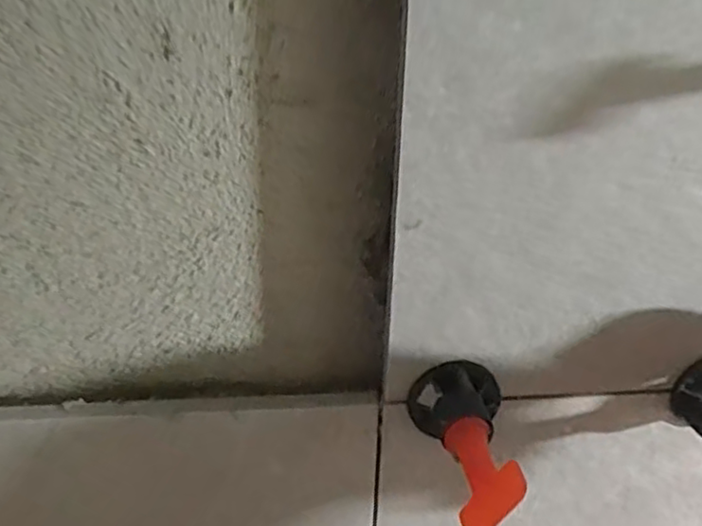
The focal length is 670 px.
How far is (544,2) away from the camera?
0.184 m

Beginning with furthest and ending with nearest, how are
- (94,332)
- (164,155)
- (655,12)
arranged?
(94,332)
(164,155)
(655,12)

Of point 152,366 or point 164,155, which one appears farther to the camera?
point 152,366

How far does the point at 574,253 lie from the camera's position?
215 millimetres

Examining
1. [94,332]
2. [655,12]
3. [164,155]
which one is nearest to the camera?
[655,12]

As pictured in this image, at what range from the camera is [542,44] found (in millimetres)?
188

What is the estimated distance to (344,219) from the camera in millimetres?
228

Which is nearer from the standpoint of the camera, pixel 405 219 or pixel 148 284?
pixel 405 219

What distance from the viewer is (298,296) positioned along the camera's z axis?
0.237m

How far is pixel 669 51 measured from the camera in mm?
192

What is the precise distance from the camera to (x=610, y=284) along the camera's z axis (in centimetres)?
22.2

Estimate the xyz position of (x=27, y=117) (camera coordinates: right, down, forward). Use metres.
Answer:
(-0.095, -0.042, 0.201)

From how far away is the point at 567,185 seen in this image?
206mm

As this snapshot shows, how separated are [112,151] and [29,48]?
3.4 cm

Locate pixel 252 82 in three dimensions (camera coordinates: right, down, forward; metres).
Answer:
(-0.030, -0.054, 0.207)

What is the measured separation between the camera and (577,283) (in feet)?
0.723

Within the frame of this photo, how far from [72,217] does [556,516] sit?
21.5 cm

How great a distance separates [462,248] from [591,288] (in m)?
0.047

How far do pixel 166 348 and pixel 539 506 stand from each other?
0.160 metres

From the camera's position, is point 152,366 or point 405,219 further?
point 152,366

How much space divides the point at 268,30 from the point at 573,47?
0.283ft

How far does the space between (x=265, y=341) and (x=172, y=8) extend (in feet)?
0.366

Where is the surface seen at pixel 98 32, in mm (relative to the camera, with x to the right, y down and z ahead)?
(-71, -64, 195)
